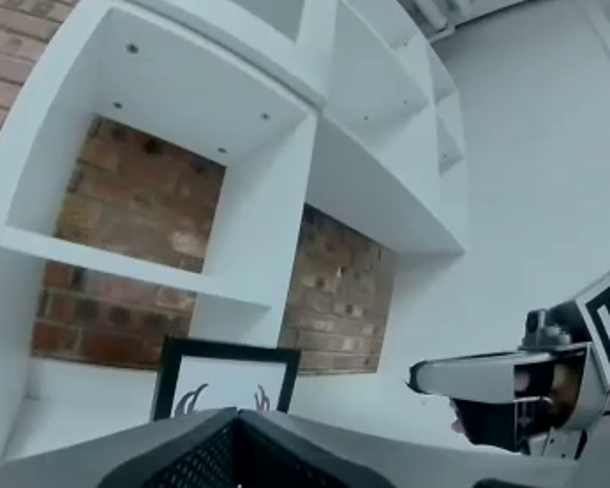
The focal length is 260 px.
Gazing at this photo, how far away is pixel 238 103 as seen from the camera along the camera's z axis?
0.322 meters

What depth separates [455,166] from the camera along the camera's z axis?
0.900 meters

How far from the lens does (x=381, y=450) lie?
0.061m

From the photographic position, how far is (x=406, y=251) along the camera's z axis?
36.55 inches

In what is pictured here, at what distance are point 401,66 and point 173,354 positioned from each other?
0.741 metres

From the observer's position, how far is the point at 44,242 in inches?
5.38

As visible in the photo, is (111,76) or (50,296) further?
(50,296)

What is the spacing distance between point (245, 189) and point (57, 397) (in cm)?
45.5

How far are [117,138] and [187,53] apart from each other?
0.297 meters

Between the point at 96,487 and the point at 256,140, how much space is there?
428mm

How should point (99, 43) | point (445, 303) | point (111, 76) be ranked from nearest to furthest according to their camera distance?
point (99, 43), point (111, 76), point (445, 303)

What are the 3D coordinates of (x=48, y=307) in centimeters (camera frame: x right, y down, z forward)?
(-44.0, 10.3, 32.0)

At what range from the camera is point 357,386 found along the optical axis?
779mm

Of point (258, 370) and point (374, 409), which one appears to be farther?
point (374, 409)

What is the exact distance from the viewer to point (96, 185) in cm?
39.5

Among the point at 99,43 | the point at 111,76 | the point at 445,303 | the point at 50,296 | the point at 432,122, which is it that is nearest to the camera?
the point at 99,43

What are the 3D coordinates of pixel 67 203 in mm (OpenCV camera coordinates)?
(-413, -86, 357)

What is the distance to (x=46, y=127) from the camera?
15.0cm

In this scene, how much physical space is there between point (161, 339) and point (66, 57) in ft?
1.623

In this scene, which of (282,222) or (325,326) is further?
(325,326)

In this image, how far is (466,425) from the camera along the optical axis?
0.191 meters

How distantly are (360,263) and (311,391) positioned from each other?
485 millimetres

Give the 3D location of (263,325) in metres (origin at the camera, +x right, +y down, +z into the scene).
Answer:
(-0.044, 0.090, 0.283)
